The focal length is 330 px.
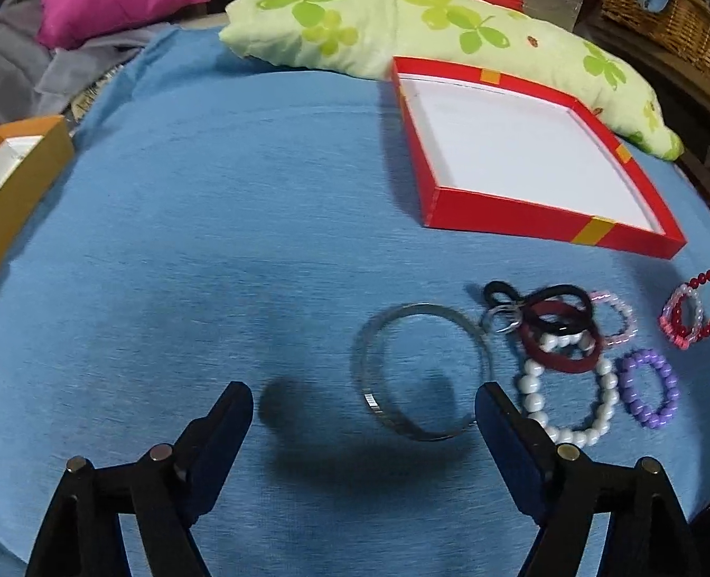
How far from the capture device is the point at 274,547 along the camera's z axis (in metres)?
0.098

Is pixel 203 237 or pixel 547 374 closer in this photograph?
pixel 547 374

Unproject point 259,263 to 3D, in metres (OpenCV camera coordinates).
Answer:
(-0.051, -0.014, 0.169)

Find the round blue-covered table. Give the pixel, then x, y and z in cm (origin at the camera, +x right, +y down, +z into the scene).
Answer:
(202,232), at (-9.3, -3.5, 18.0)

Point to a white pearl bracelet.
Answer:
(567, 403)

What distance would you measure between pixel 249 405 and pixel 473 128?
0.950 ft

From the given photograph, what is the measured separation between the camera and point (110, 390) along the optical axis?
125 mm

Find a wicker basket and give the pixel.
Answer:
(679, 21)

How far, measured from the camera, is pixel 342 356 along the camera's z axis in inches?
5.64

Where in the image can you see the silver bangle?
[422,369]

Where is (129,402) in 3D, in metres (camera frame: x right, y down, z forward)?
(-0.110, 0.054, 0.123)

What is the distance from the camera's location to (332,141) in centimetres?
24.1

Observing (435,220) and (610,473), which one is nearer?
(610,473)

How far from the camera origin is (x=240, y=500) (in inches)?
4.23

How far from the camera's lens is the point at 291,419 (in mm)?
127

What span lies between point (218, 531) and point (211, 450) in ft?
0.214

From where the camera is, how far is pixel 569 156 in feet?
0.847

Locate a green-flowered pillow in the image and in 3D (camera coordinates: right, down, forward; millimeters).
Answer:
(414, 26), at (72, -329, 303)

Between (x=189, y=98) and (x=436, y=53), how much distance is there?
305 mm

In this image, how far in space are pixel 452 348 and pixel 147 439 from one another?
0.152 meters

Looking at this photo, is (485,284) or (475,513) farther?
(485,284)

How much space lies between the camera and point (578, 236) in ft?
0.616

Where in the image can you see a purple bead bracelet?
[647,388]
